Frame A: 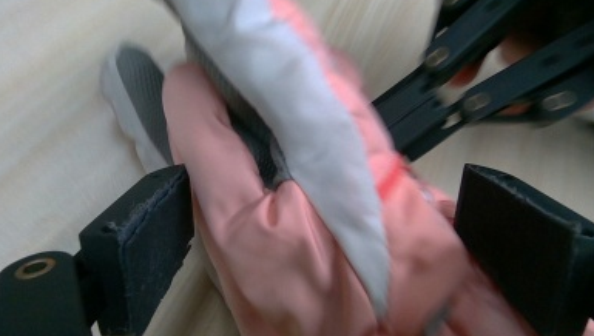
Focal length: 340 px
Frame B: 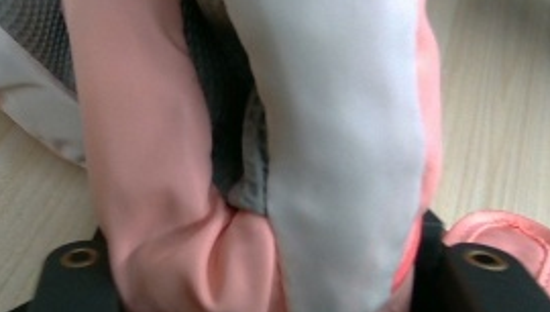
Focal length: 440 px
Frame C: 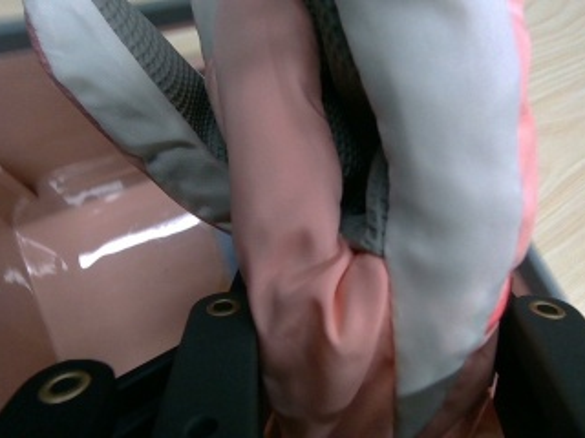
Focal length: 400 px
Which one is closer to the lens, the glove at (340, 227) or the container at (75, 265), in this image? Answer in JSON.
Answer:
{"result": "glove"}
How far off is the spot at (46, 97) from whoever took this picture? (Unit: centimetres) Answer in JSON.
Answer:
{"result_cm": 16.5}
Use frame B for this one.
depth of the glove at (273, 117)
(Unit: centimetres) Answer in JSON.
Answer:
{"result_cm": 6.1}
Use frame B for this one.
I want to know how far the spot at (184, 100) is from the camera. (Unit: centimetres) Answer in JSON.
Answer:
{"result_cm": 6.4}
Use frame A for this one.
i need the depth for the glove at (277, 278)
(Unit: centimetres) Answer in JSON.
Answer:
{"result_cm": 8.0}
